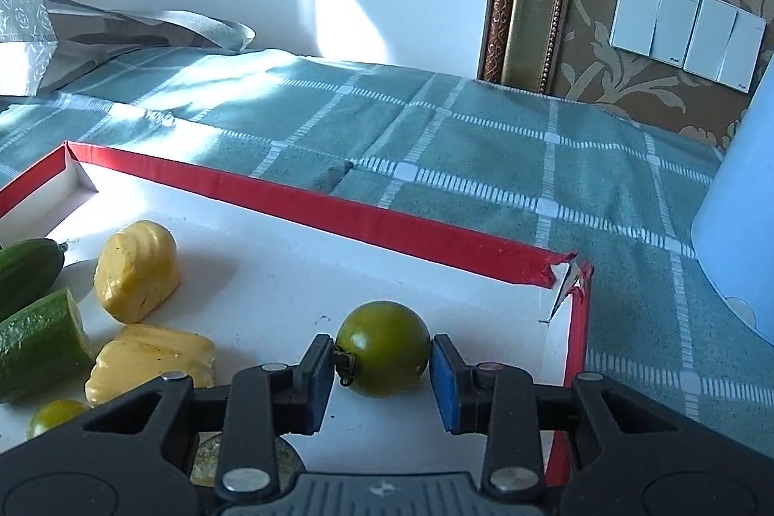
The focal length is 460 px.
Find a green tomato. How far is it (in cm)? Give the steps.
Position in the image: (383, 341)
Edge pixels: (383, 301), (383, 396)
Size in pixels = 396 - 301 = 95 px
True size: about 3.0 cm
Depth = focal length * true size / size in pixels = 460 * 3.0 / 95 = 14.5 cm
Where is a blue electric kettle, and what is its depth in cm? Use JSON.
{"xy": [763, 252], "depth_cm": 18.7}
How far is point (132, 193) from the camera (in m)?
0.247
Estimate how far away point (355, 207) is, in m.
0.204
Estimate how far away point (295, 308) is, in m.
0.195
